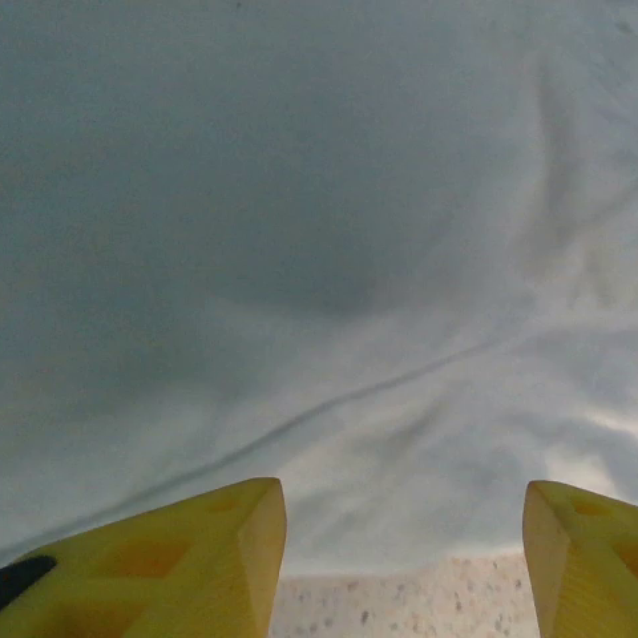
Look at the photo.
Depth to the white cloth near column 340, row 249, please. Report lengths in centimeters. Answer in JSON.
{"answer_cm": 13.7}

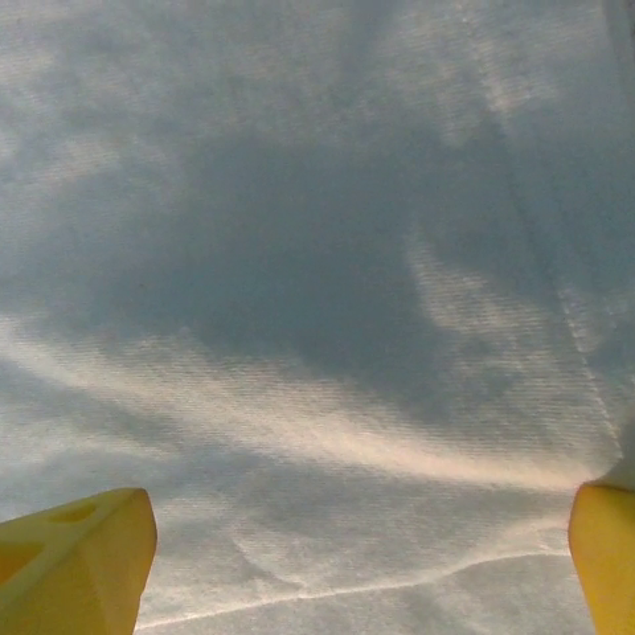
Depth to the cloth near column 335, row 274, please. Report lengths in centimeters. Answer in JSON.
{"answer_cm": 9.8}

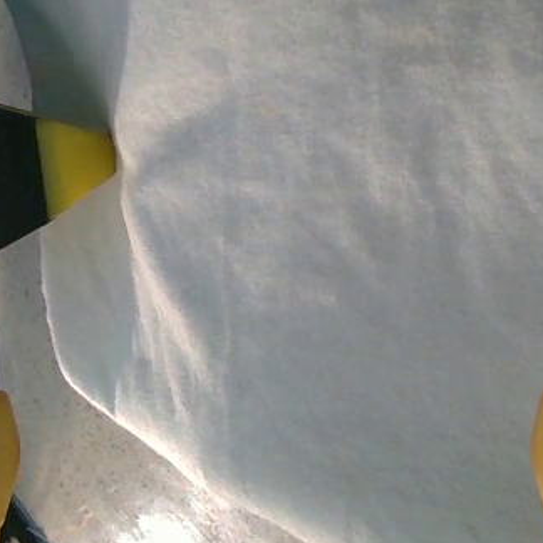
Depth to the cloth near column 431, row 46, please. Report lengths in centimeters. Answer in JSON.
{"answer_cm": 14.7}

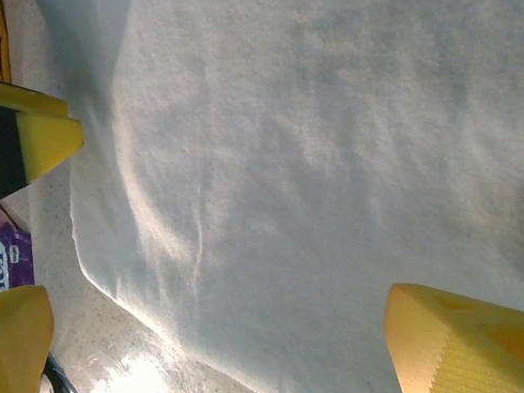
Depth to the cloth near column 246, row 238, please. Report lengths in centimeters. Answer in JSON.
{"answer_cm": 15.7}

